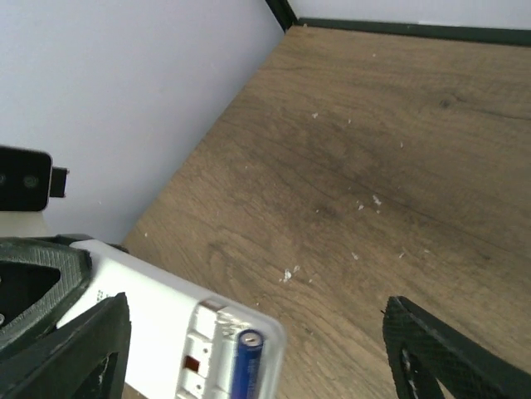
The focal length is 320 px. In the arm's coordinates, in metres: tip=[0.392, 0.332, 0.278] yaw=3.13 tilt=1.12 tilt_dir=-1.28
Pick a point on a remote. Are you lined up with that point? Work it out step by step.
Remote: pixel (158, 312)
Going straight down, the gripper lands at: (424, 384)
Offset right in the image ≈ -0.060 m
Offset up in the image ≈ 0.011 m
Image right, in the arm's axes = (cos(yaw), sin(yaw)) = (cos(3.13), sin(3.13)) = (-1.000, 0.012)
Image up, in the arm's axes = (-sin(yaw), cos(yaw)) = (-0.012, -1.000)
Move = offset right × image right + offset up × image up = -0.060 × (-1.000, 0.012) + 0.011 × (-0.012, -1.000) = (0.060, -0.012) m
Target = tip + move = (0.392, 0.332) + (0.060, -0.012) = (0.452, 0.320) m
Distance to move = √(0.060² + (-0.012)²) = 0.061 m
Lined up (within 0.02 m)? 0.061 ≥ 0.02, so no
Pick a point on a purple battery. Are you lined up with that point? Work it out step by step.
Purple battery: pixel (246, 366)
Going straight down, the gripper lands at: (424, 384)
Offset right in the image ≈ -0.018 m
Offset up in the image ≈ -0.010 m (measured in the arm's xy plane; from this camera angle, the point appears above the landing spot)
Image right, in the arm's axes = (cos(yaw), sin(yaw)) = (cos(3.13), sin(3.13)) = (-1.000, 0.012)
Image up, in the arm's axes = (-sin(yaw), cos(yaw)) = (-0.012, -1.000)
Move = offset right × image right + offset up × image up = -0.018 × (-1.000, 0.012) + (-0.010) × (-0.012, -1.000) = (0.018, 0.010) m
Target = tip + move = (0.392, 0.332) + (0.018, 0.010) = (0.410, 0.342) m
Distance to move = √(0.018² + 0.010²) = 0.021 m
Lined up (within 0.02 m)? 0.021 ≥ 0.02, so no
